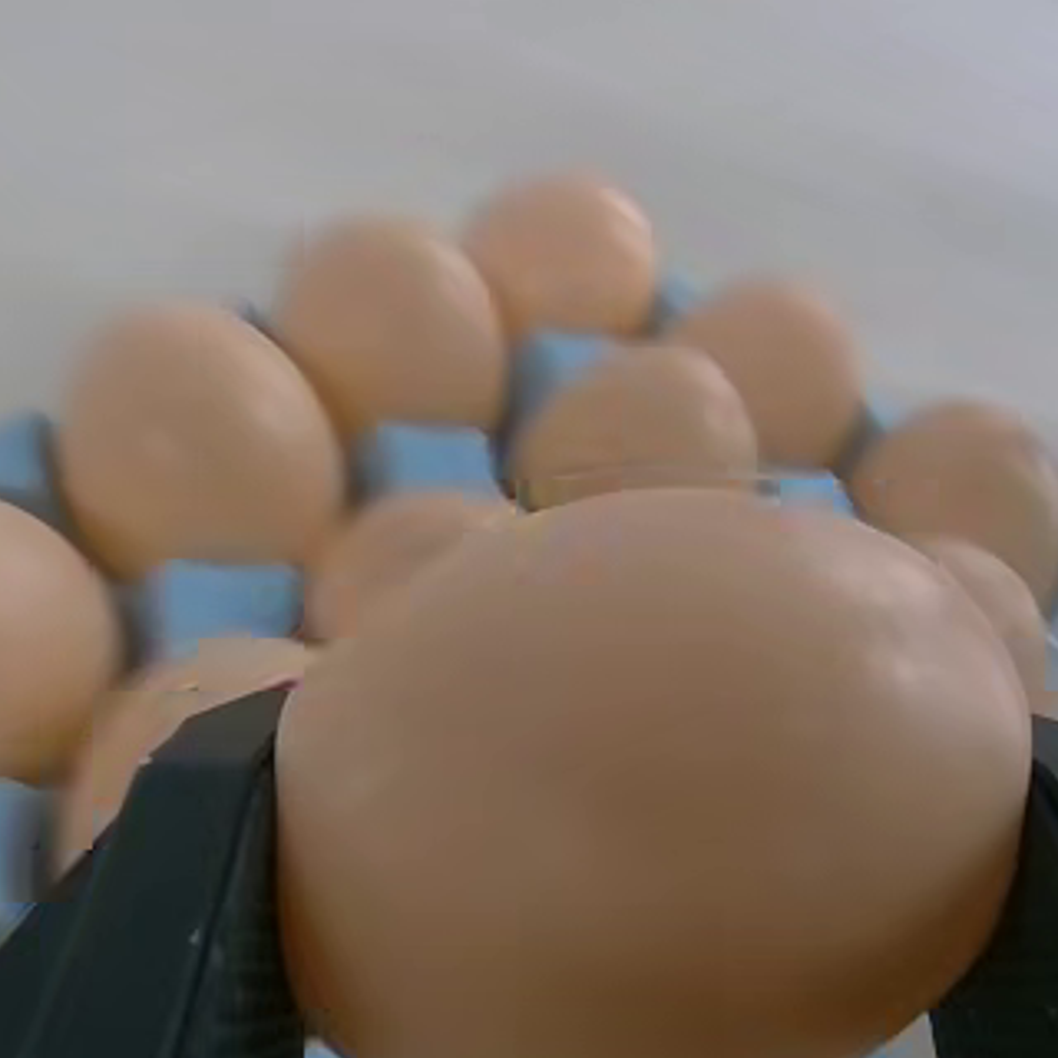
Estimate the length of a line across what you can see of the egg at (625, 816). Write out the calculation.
Physical size ≈ 4.4 cm
Opposite edges: (279, 816), (1019, 816)
Size in the image = 1019 - 279 = 740 px
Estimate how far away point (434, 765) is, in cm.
7.4
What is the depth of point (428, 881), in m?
0.07
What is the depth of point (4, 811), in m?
0.14
